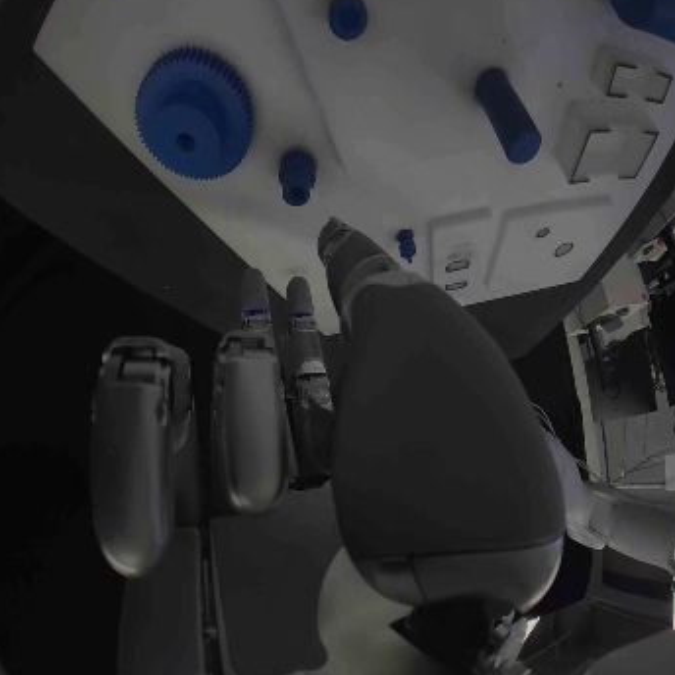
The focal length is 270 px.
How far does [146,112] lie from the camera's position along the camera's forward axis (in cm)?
8.8

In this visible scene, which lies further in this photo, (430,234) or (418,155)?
(430,234)

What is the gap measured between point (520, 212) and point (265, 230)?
20.5 centimetres

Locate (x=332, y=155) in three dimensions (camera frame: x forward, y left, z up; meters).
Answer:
(0.141, 0.003, 0.085)

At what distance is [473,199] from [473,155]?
37 mm

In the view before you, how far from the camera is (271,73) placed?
98 mm

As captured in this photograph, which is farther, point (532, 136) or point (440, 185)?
point (440, 185)

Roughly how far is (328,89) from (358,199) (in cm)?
7.9

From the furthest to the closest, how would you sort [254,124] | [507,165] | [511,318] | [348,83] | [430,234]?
[511,318] → [430,234] → [507,165] → [254,124] → [348,83]

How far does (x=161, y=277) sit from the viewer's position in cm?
23.7

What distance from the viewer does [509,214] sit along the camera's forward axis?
177 mm

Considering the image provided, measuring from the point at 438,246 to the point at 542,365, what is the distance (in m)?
1.452

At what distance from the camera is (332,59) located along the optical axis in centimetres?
8.5

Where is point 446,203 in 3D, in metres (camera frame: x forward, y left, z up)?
(0.175, -0.080, 0.080)

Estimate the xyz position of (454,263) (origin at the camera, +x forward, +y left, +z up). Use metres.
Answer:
(0.228, -0.109, 0.055)

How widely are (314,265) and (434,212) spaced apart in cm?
11.1

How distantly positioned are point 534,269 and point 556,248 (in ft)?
0.134

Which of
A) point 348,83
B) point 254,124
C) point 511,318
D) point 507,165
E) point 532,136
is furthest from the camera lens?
point 511,318

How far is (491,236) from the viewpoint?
8.02 inches

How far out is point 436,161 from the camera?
0.143 meters

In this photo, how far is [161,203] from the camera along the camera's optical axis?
6.20 inches

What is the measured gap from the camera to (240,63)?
0.091 metres

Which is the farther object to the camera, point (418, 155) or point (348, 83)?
point (418, 155)
